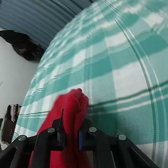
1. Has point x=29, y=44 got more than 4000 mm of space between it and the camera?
No.
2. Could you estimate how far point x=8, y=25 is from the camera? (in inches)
Estimated at 63.1 in.
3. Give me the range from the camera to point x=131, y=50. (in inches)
The camera is 8.4 in from point x=131, y=50.
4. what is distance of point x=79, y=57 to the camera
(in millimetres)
About 376 mm.
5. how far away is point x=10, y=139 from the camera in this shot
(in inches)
It's about 39.0 in away.
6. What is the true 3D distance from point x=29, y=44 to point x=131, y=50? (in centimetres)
Just about 238.4 cm.
